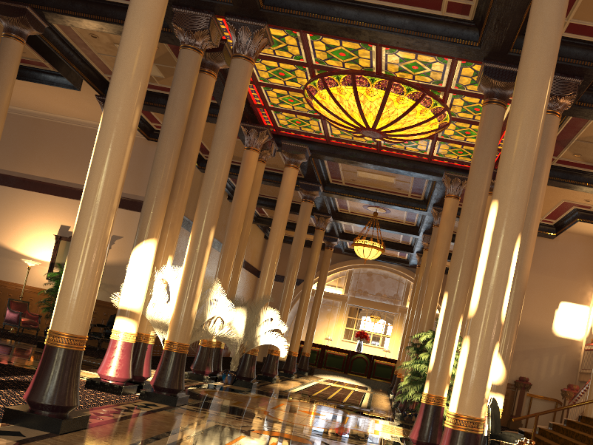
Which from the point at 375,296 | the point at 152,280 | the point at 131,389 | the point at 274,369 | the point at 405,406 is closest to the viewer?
the point at 131,389

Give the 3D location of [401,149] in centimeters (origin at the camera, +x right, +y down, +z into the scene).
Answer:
(246, -170, 1537)

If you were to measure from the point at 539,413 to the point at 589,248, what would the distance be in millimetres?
9624

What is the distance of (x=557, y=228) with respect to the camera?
18.6 m

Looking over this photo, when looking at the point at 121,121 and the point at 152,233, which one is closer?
the point at 121,121

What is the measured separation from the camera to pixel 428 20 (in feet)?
31.3

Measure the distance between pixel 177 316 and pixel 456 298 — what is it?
4.15m

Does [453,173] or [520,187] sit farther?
[453,173]

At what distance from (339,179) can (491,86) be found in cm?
972

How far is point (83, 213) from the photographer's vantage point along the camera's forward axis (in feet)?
21.3

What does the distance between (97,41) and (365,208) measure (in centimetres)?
1100

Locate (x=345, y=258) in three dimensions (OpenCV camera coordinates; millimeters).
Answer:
(2462, 1767, 31683)

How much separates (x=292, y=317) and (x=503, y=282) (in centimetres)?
2588

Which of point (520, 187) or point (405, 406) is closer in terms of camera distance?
point (520, 187)

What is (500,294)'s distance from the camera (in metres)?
5.82

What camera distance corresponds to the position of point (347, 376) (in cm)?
2661

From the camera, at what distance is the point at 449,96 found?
11917 millimetres

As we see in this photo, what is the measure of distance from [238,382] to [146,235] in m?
6.01

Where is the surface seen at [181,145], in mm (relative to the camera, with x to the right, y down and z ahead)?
(-1889, -1228, 11118)

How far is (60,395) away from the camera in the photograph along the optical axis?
6.15 meters

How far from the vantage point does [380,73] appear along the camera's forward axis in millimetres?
11645

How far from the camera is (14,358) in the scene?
11.7 meters

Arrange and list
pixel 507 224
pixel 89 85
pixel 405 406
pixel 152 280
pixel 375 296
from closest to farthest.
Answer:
1. pixel 507 224
2. pixel 152 280
3. pixel 405 406
4. pixel 89 85
5. pixel 375 296
